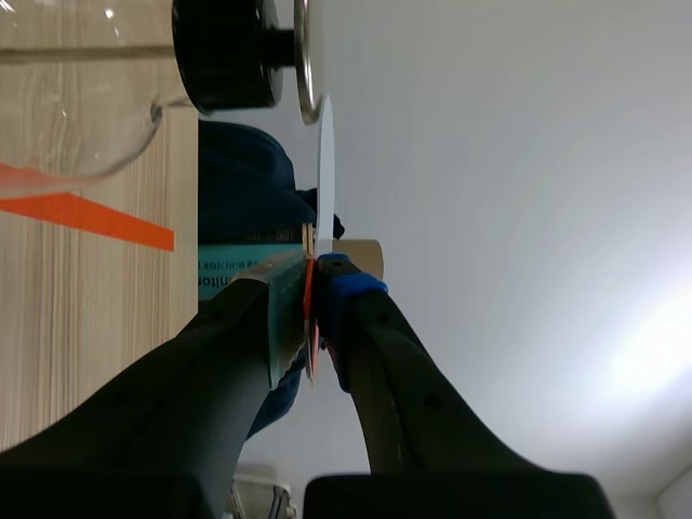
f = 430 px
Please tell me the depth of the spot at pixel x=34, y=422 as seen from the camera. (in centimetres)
20.7 centimetres.
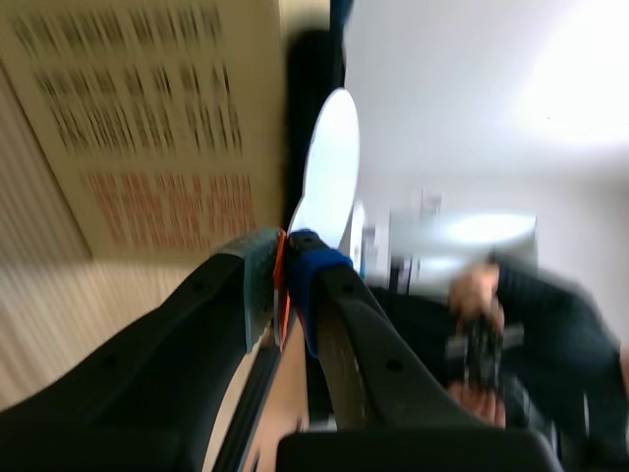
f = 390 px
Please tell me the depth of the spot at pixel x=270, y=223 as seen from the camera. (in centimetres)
14.4 centimetres.
